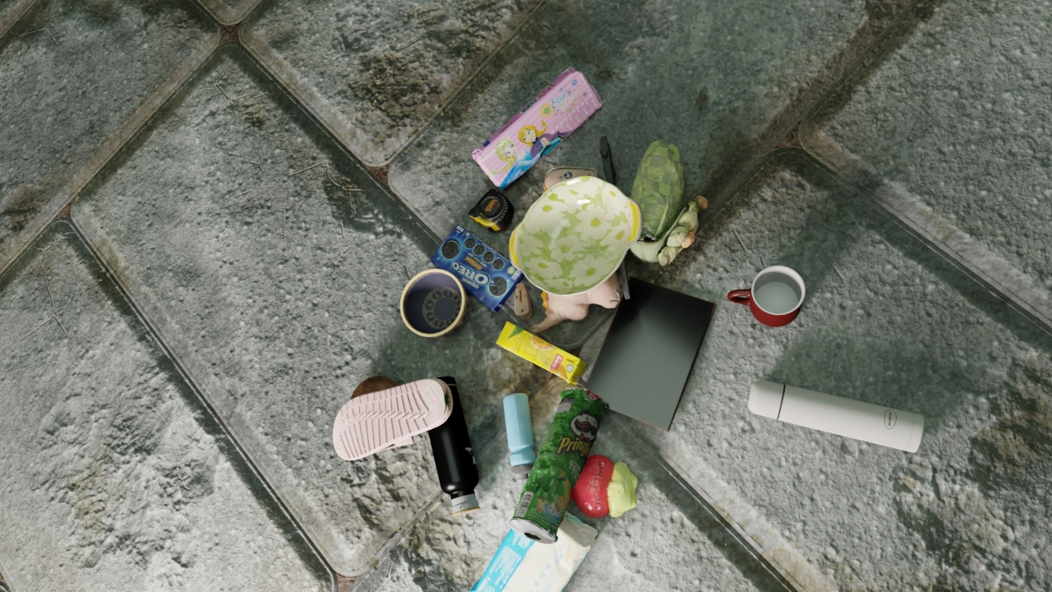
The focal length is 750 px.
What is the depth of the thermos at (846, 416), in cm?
105.4
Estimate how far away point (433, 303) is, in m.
1.22
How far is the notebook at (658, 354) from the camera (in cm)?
115.7
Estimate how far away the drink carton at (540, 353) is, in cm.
118.2
